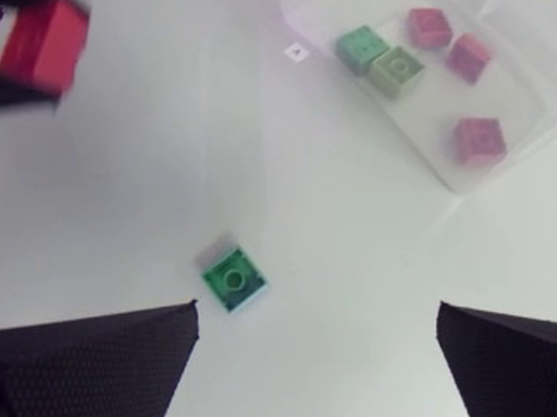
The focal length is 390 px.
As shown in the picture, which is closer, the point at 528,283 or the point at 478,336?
the point at 478,336

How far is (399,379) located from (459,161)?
0.151 metres

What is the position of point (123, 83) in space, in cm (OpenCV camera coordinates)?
(-14.2, -11.2, 32.3)

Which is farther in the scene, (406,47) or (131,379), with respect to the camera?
(406,47)

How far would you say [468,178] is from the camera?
24.1cm

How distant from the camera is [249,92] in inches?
12.09

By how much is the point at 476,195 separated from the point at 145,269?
25.0 cm

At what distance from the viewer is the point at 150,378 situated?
0.079 m

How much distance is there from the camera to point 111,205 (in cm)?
28.8

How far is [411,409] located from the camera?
22.6cm

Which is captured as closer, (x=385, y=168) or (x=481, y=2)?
(x=481, y=2)

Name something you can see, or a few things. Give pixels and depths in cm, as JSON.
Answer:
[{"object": "teal green brick", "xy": [361, 49], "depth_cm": 25.3}, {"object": "light green brick", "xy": [394, 69], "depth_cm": 23.3}]

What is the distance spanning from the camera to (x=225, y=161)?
29.0 centimetres

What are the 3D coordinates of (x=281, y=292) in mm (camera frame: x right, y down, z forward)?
(2, 56, 258)

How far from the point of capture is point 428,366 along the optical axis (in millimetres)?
234

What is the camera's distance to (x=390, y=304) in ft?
0.818

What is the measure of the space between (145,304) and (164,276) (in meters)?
0.025
